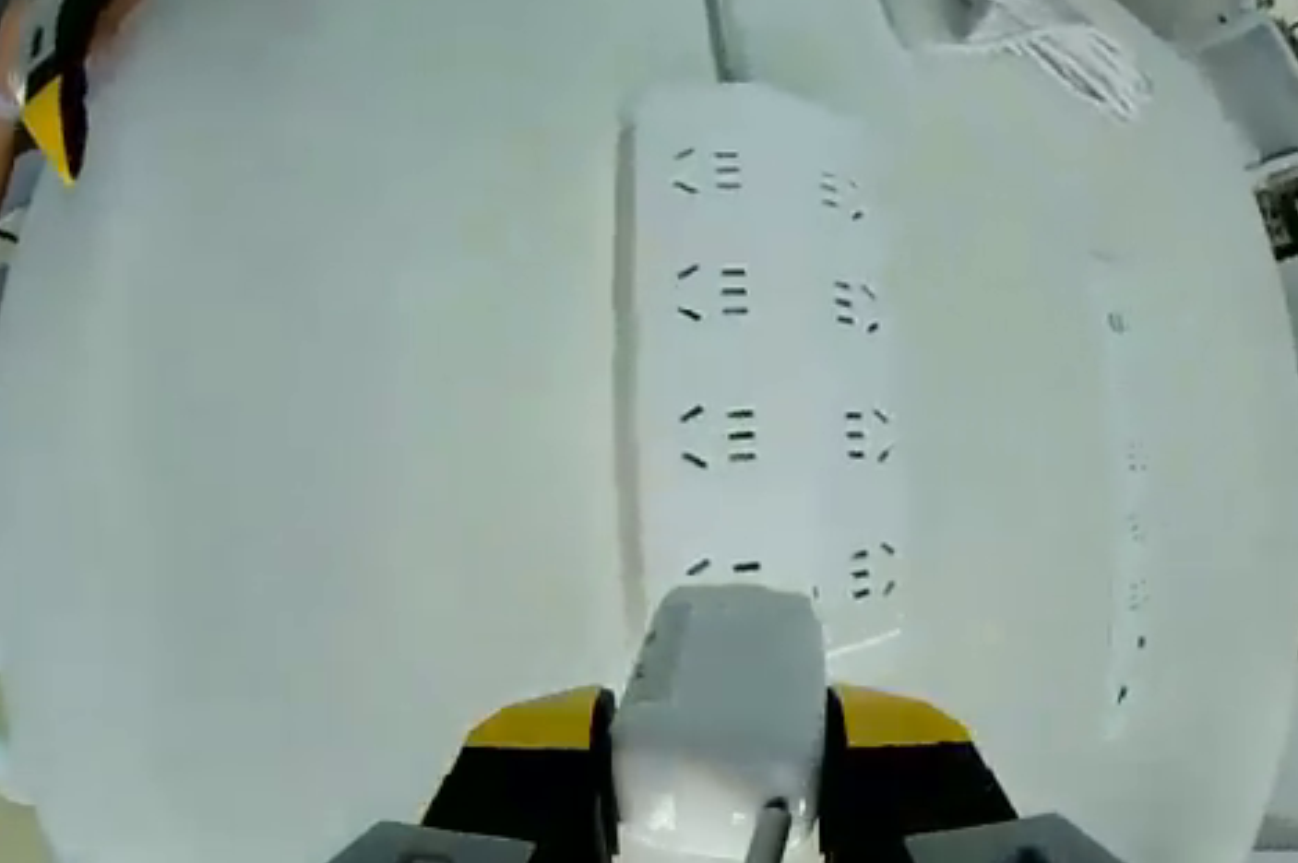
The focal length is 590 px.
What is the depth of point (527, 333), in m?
0.186
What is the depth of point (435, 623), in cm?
16.6
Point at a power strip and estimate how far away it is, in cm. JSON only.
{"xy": [765, 347], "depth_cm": 18.3}
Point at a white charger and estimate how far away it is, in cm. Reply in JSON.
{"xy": [720, 715], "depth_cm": 8.7}
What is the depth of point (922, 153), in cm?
25.9
